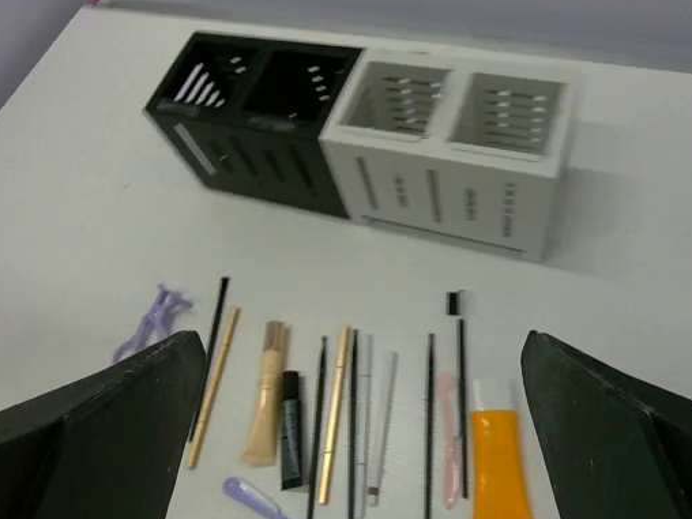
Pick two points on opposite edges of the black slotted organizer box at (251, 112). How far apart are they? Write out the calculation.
Physical size ~ 15.9 cm
Edge pixels: (242, 195), (259, 40)
Size in the image = sqrt((259 - 242)**2 + (195 - 40)**2) = 156 px
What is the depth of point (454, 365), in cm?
46.0
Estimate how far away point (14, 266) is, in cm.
61.9
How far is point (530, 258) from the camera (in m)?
0.483
